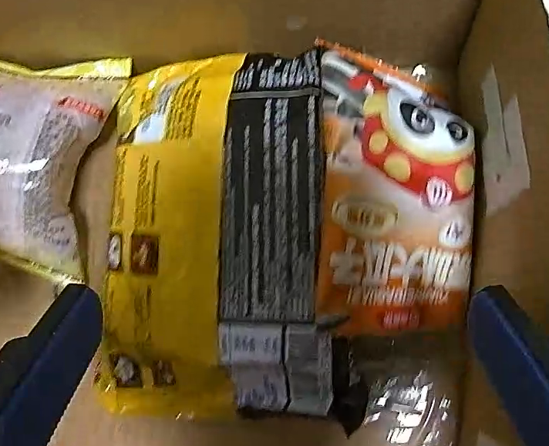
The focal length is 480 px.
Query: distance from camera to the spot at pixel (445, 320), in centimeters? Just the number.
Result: 16.4
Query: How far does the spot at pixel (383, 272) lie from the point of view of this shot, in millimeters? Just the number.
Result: 152
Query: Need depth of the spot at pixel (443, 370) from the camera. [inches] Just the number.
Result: 6.9
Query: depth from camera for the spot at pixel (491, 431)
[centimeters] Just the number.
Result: 13.6
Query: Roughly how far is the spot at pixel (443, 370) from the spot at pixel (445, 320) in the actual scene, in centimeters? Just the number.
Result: 2.6
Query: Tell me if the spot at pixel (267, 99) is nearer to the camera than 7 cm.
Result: no
